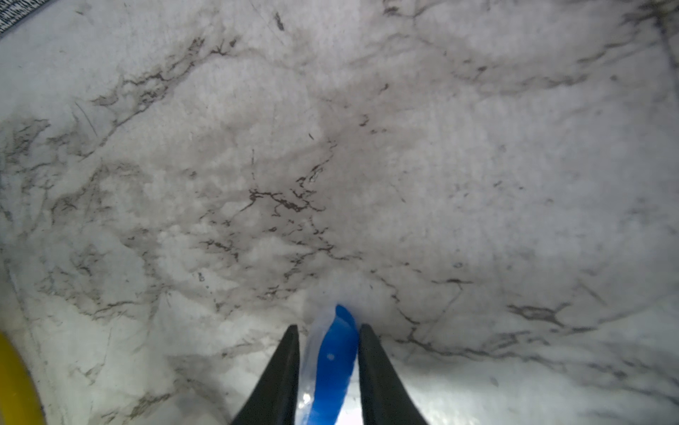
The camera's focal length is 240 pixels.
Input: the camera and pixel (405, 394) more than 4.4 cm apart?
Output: yes
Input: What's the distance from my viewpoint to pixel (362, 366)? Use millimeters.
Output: about 80 mm
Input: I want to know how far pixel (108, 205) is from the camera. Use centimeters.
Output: about 14.6 cm
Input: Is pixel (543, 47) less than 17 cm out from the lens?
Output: yes
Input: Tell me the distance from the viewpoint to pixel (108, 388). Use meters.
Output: about 0.147 m
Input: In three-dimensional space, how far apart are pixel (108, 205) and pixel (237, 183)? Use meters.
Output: about 0.095 m
